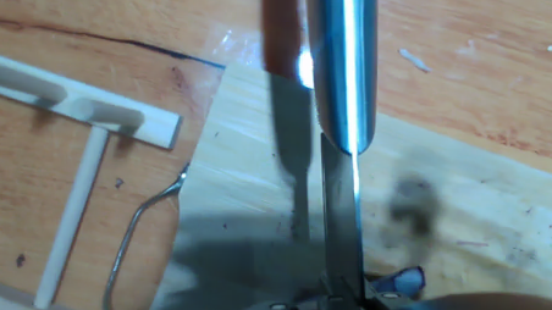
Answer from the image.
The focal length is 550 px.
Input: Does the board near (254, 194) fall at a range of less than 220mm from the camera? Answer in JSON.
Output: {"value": false}
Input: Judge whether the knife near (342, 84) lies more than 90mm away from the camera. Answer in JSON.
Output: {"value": true}
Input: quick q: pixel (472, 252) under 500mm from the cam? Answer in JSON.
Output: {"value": true}
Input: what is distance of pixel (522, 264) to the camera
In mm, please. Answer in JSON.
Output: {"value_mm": 303}
